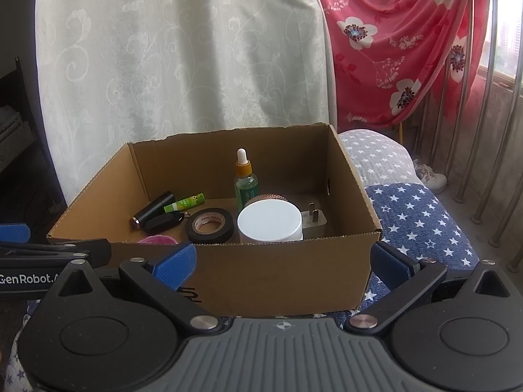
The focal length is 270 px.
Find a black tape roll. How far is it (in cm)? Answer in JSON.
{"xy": [210, 215], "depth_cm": 36.5}
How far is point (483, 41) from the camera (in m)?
0.780
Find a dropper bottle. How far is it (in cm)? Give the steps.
Location: (246, 182)
Opposite edges: (234, 180), (257, 180)
Apparent span = 257 - 234 = 23 px
Physical span ≈ 3.0 cm
Distance = focal length × physical span / apparent span = 270 × 3.0 / 23 = 35.2 cm
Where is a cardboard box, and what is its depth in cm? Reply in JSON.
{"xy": [303, 164], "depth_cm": 39.0}
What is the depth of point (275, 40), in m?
0.991
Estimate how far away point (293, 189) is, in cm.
41.3
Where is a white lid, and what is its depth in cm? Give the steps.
Location: (267, 220)
Opposite edges: (237, 221), (301, 219)
Apparent span = √((301 - 237)² + (221 - 219)²) = 64 px
Physical span ≈ 5.0 cm
Distance = focal length × physical span / apparent span = 270 × 5.0 / 64 = 21.1 cm
